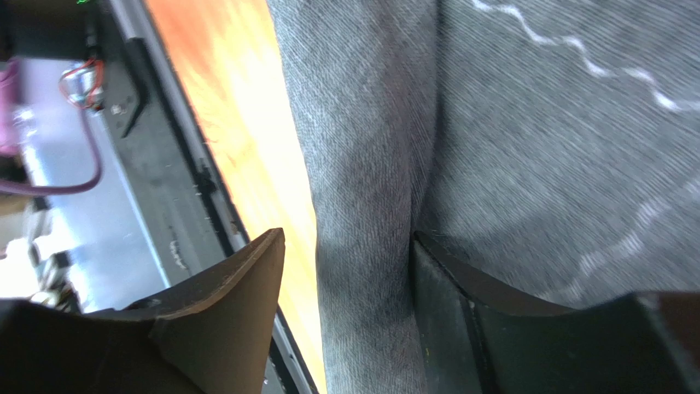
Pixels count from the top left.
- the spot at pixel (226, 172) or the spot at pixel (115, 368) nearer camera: the spot at pixel (115, 368)
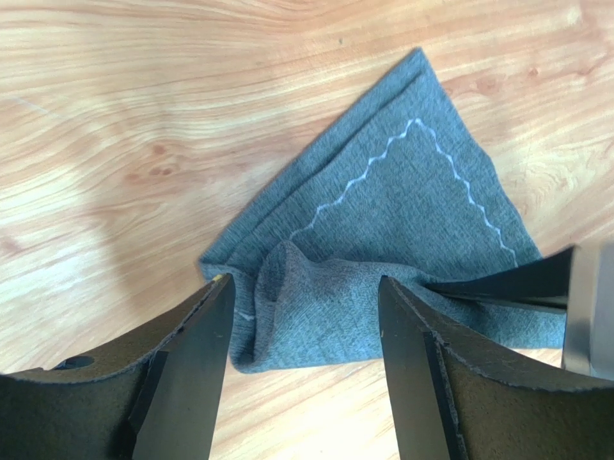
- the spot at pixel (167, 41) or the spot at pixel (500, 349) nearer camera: the spot at pixel (500, 349)
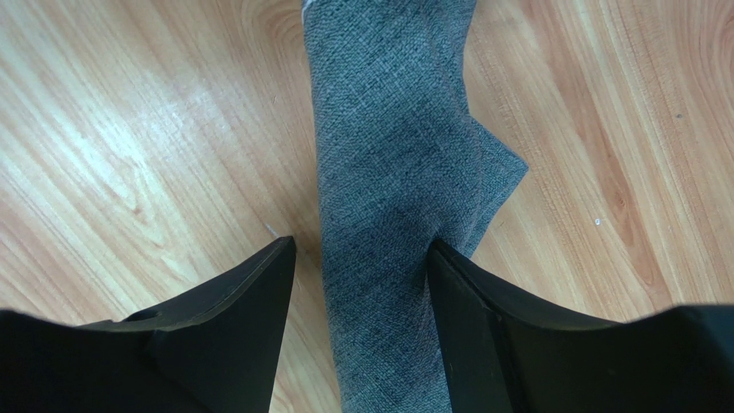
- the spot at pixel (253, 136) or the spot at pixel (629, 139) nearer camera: the spot at pixel (253, 136)
